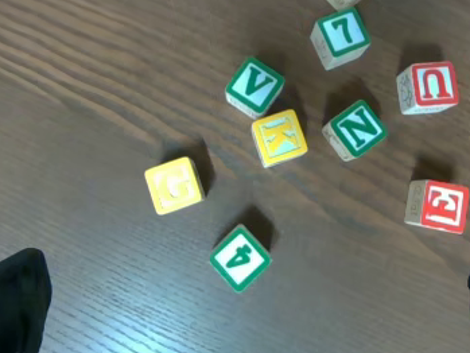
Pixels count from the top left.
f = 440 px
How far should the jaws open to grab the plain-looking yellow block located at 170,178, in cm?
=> 3.2cm
